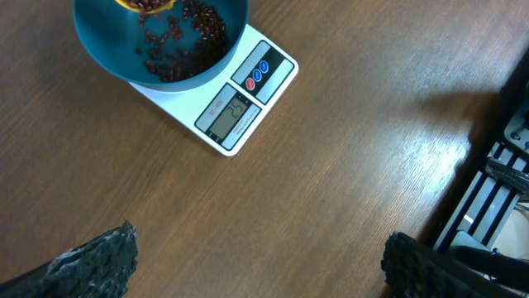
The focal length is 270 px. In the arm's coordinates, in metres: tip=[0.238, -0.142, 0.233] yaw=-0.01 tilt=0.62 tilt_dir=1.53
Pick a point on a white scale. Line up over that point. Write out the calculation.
White scale: at (223, 108)
Where the gripper would land: (260, 208)
Error right in the picture ~ -0.046 m
Error up in the picture ~ 0.122 m
Picture right, in the arm's axes = (cos(yaw), sin(yaw)) = (cos(-0.01), sin(-0.01)) = (1.000, -0.010)
Picture up, in the arm's axes = (-sin(yaw), cos(yaw)) = (0.010, 1.000)
Move = error right * picture right + error up * picture up = -0.046 * (1.000, -0.010) + 0.122 * (0.010, 1.000) = (-0.045, 0.122) m
Goal = tip + move = (0.238, -0.142) + (-0.045, 0.122) = (0.193, -0.020) m
Distance to move = sqrt((-0.045)**2 + 0.122**2) = 0.130 m
Lined up to begin with (within 0.02 m)? 0.130 >= 0.02, so no
